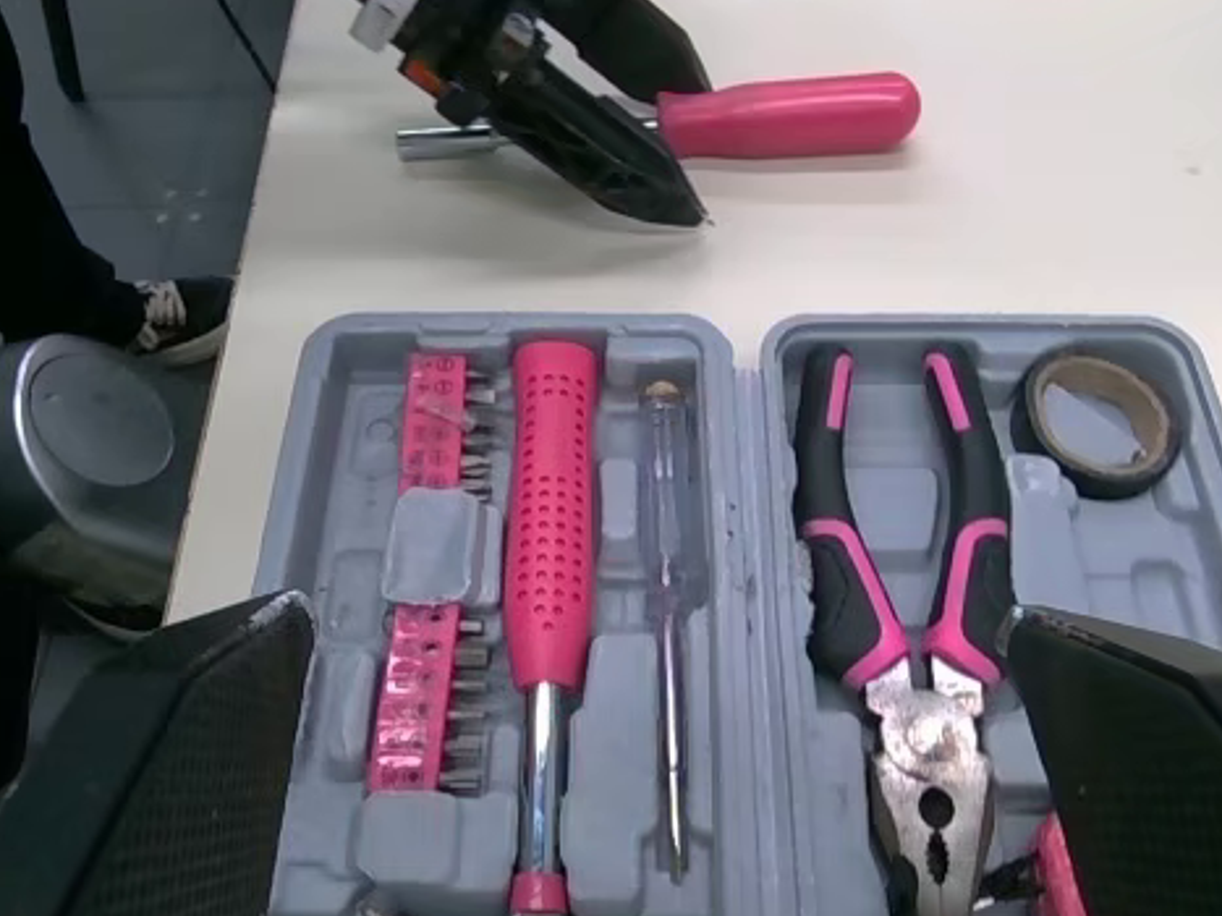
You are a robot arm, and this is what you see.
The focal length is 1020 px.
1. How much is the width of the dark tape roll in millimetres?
43 millimeters
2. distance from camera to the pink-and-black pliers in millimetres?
219 millimeters
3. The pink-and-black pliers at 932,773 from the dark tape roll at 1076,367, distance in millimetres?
126 millimeters
